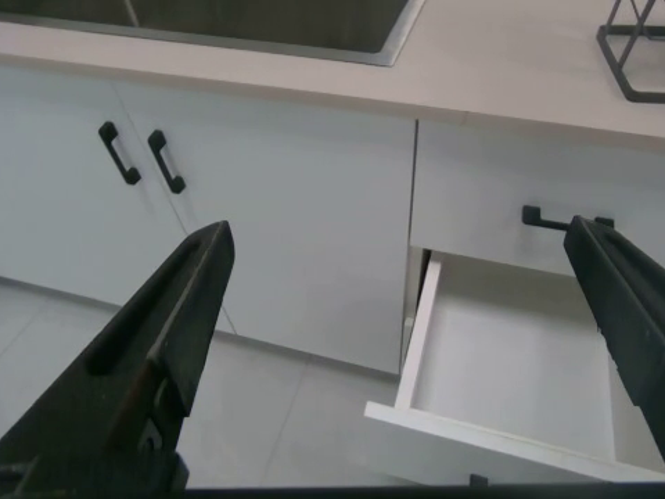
Please tell me the depth of the spot at pixel (x=373, y=222) as seen from the camera.
A. 138.2 cm
B. 29.6 cm
C. 298.5 cm
D. 64.0 cm
Answer: D.
Which is at less depth: the spot at pixel (x=622, y=419) or the spot at pixel (x=660, y=193)?
A. the spot at pixel (x=622, y=419)
B. the spot at pixel (x=660, y=193)
Answer: B.
From the viewpoint of this shot, is the spot at pixel (x=554, y=437) under 100 cm away?
A. No
B. Yes
Answer: B.
The spot at pixel (x=90, y=46) or the spot at pixel (x=226, y=469): which one is farther away from the camera?
A. the spot at pixel (x=226, y=469)
B. the spot at pixel (x=90, y=46)
Answer: A.
depth of the spot at pixel (x=423, y=149)
A. 19.2 cm
B. 51.7 cm
C. 31.5 cm
D. 11.7 cm
Answer: B.
